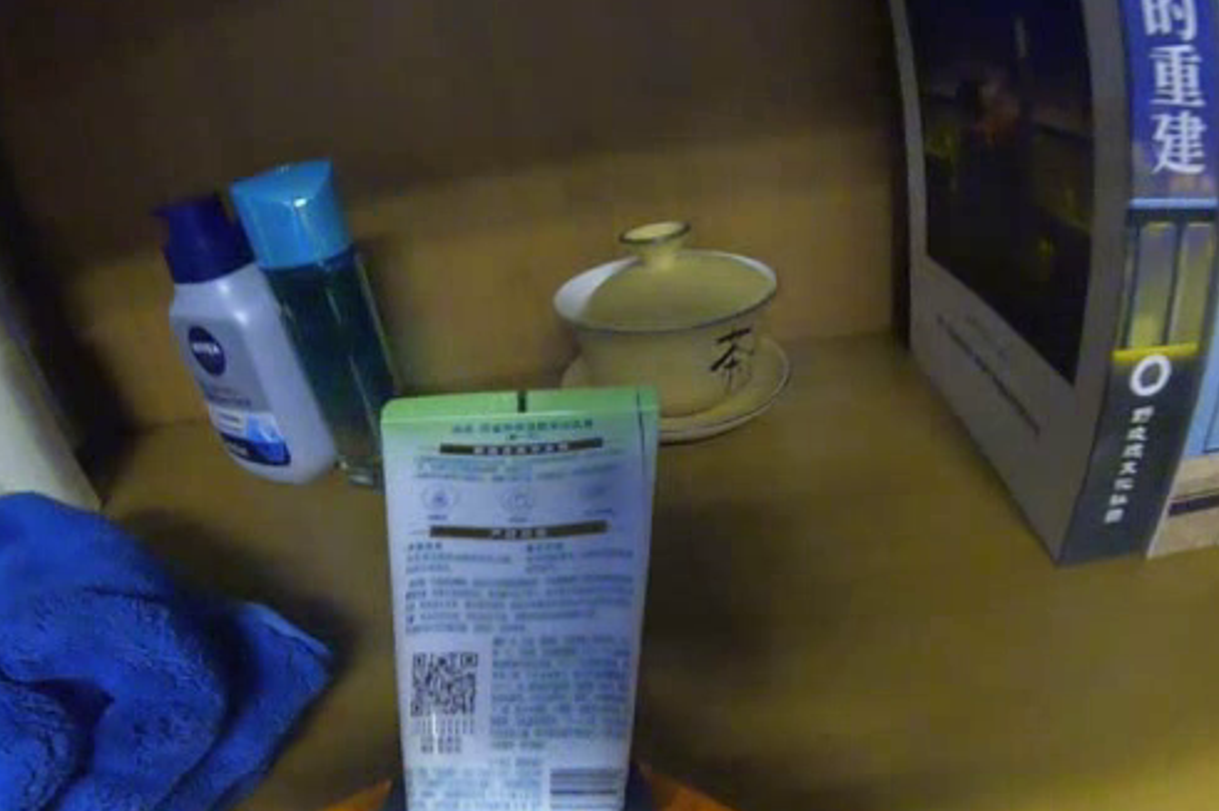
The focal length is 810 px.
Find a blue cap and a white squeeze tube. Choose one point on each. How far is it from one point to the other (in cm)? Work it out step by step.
Blue cap: pixel (287, 202), depth ≈ 26.4 cm
White squeeze tube: pixel (521, 468), depth ≈ 11.5 cm
Offset in the image plane ≈ 13.3 cm
Depth offset = 26.4 - 11.5 = 14.9 cm
Straight-line distance = √(offset in the image plane² + depth offset²) = √(13.3² + 14.9²) = 20.0 cm
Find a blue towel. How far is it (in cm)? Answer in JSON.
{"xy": [23, 705], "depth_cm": 14.6}
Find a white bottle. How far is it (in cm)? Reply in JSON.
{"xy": [245, 369], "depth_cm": 31.4}
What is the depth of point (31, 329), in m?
0.391
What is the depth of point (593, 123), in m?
0.334
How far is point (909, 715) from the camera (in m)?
0.184
